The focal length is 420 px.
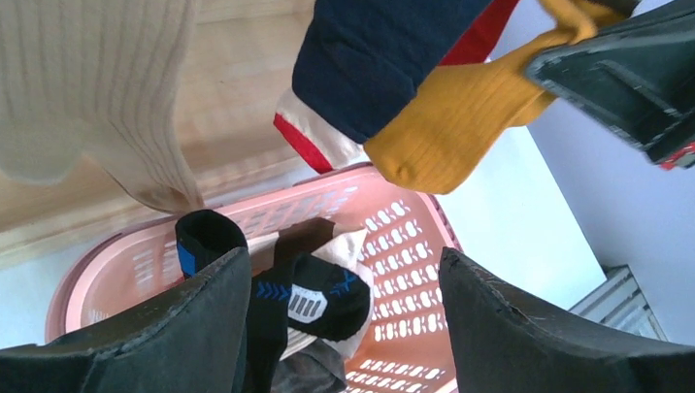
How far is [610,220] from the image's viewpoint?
738 mm

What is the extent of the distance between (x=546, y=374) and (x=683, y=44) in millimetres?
214

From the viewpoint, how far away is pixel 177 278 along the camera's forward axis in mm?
385

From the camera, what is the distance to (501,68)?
0.230m

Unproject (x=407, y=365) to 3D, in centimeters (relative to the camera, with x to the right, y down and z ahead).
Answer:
(5.7, 16.0, 39.1)

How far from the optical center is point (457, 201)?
2.053ft

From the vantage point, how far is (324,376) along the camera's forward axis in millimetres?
405

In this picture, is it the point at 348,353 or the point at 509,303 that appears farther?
the point at 348,353

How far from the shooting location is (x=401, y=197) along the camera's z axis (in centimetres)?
38.2

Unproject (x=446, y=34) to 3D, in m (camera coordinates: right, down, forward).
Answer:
(0.050, -0.081, 0.210)

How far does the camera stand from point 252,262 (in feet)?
1.332

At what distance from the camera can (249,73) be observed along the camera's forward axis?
1.787ft

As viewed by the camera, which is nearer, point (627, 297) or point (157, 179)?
point (157, 179)

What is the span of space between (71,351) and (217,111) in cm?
47.9

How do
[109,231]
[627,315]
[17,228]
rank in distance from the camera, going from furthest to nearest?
[627,315]
[109,231]
[17,228]

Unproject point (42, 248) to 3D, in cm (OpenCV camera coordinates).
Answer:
(-27.0, 4.6, 36.4)

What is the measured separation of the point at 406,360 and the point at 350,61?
0.295 meters

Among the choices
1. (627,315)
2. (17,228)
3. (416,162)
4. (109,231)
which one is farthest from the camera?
(627,315)

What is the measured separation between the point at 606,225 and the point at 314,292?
2.026 ft

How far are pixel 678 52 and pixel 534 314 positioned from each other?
0.198 metres

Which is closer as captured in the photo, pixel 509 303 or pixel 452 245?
pixel 509 303

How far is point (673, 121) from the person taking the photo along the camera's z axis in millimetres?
217

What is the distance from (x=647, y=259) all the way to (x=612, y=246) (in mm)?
59
